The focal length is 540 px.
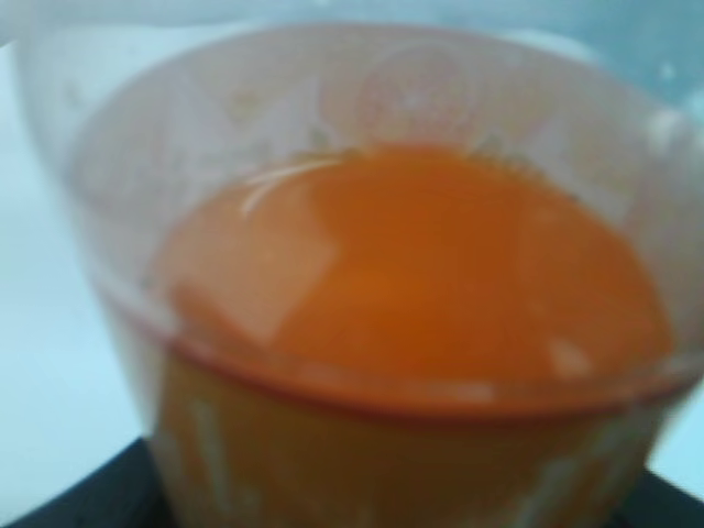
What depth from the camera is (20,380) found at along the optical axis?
0.212 m

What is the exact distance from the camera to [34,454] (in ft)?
0.618

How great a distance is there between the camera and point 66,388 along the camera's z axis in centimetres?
20.8

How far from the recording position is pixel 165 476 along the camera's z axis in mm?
79

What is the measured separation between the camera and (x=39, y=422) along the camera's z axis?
0.198 meters

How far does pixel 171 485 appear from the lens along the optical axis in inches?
3.11

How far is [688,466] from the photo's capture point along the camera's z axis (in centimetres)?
18.3

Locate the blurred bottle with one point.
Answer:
(407, 309)
